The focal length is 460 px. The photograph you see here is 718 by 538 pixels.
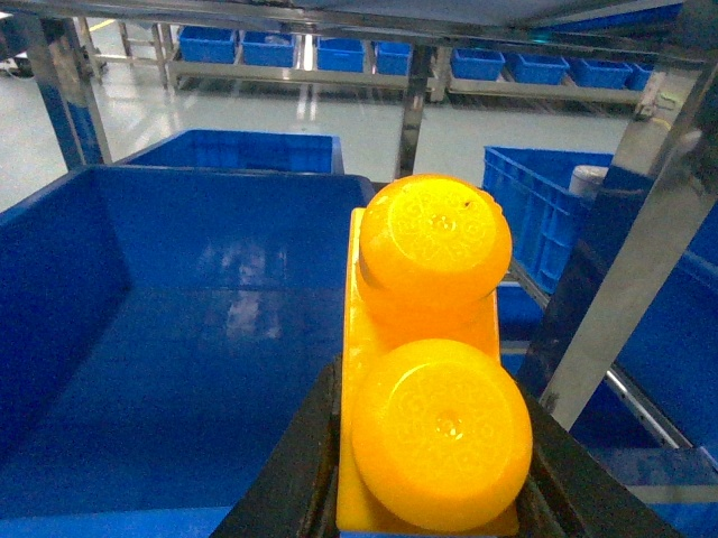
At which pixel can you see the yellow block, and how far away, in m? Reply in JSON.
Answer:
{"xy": [432, 370], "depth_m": 0.066}

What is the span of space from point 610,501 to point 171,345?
53.1cm

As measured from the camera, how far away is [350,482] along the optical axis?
0.241ft

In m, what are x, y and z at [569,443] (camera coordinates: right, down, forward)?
(0.031, 0.026, 0.070)

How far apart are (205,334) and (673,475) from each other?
51.0 centimetres

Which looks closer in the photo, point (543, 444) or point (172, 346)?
point (543, 444)

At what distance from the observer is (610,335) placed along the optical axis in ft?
0.888

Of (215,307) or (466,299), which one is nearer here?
(466,299)

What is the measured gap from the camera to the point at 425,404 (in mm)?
64

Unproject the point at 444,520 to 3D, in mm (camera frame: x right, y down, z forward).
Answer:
(10, 33, 61)

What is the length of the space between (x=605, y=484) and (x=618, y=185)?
20.4 centimetres

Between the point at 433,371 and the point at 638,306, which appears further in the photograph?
the point at 638,306

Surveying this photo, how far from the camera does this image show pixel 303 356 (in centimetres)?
52.1

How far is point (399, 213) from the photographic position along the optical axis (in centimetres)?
7.2

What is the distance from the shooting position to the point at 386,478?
0.062 m

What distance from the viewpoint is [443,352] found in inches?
2.64

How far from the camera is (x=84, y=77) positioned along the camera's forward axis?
0.823 metres

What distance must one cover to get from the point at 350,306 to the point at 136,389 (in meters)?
0.463
